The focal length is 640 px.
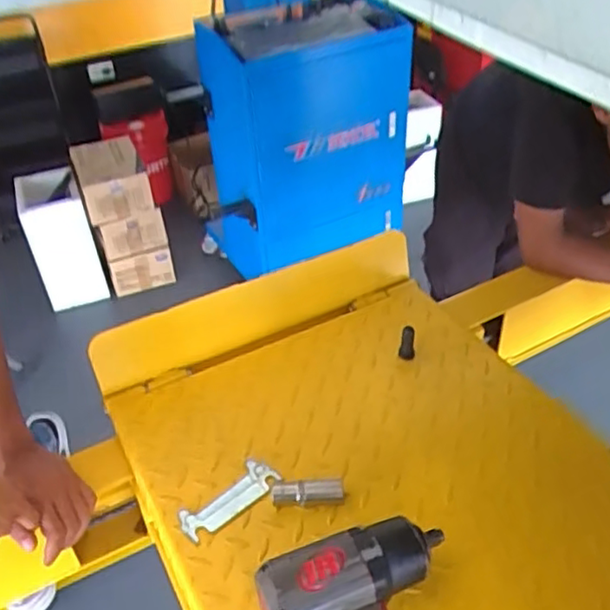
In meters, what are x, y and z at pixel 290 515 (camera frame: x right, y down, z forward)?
(-0.015, 0.227, 0.690)

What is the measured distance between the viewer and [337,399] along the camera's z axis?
0.820 meters

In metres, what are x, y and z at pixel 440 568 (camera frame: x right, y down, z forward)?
(0.137, 0.266, 0.646)

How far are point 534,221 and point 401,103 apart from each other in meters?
1.622

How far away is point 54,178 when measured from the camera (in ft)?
6.978

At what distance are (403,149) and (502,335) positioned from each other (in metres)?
1.633

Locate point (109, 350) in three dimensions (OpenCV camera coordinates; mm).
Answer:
(-255, 59, 836)

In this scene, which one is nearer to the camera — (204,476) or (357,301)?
(204,476)

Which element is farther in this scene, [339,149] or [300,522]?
[339,149]

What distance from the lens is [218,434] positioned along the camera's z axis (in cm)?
76.5

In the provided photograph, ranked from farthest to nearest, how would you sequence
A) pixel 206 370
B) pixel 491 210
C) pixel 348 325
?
1. pixel 491 210
2. pixel 348 325
3. pixel 206 370

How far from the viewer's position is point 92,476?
2.660 ft

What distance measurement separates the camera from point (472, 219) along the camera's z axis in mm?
1631

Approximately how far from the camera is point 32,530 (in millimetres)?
701

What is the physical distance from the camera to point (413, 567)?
0.596 m

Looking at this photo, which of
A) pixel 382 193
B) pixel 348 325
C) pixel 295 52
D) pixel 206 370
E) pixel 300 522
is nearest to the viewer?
pixel 300 522

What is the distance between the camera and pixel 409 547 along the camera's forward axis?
0.613 meters

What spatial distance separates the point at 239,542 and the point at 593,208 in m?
0.960

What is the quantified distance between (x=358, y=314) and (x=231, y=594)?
1.512ft

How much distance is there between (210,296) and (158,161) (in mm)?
1898

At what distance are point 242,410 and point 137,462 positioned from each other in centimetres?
13.9

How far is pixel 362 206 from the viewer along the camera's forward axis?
2.483m

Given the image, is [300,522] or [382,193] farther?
[382,193]
